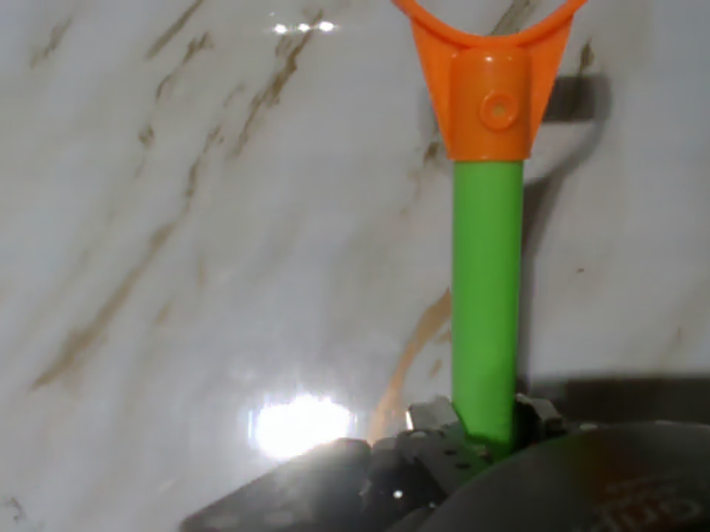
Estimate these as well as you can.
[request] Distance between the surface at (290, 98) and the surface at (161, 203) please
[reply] Roughly 84 millimetres
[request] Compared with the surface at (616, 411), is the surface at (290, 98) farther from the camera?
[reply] Yes
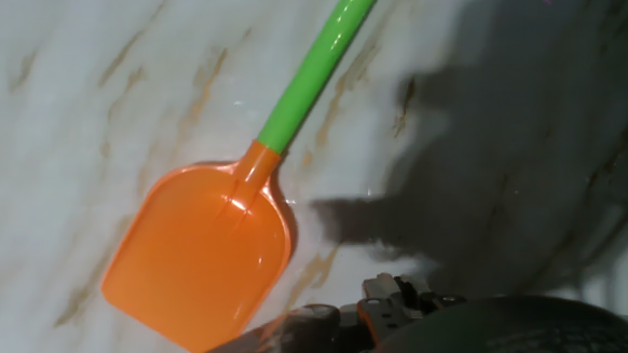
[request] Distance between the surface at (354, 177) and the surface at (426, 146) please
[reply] Roughly 56 millimetres
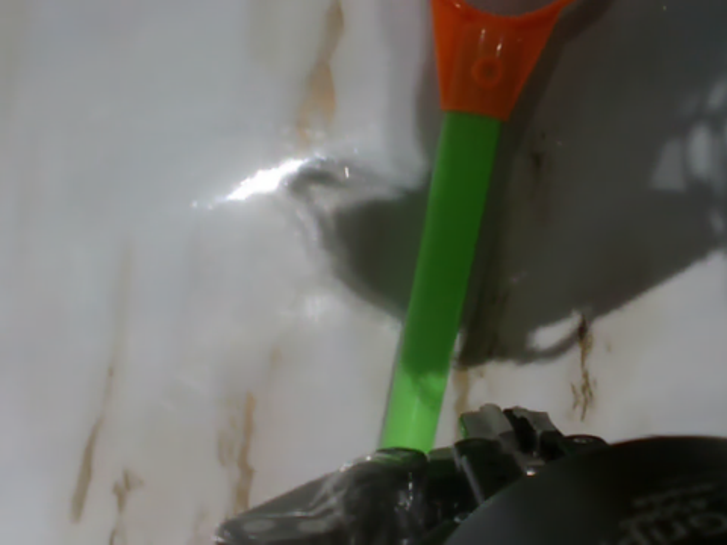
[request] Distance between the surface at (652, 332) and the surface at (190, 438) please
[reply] Roughly 188 millimetres
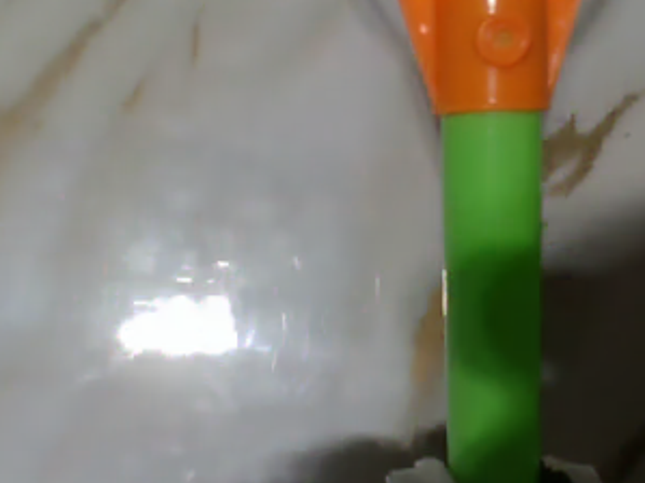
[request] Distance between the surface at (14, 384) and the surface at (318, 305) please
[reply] Roughly 94 millimetres
